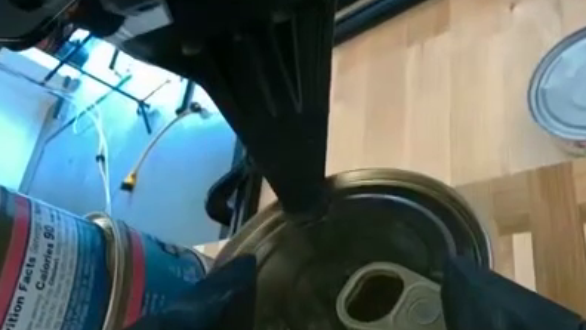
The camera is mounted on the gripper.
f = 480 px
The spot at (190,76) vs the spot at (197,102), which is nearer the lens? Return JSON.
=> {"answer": "spot at (190,76)"}
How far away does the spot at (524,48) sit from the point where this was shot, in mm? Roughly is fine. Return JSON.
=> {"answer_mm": 382}
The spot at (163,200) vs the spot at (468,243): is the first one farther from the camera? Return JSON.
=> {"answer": true}
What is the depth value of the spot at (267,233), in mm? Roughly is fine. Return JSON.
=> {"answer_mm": 163}
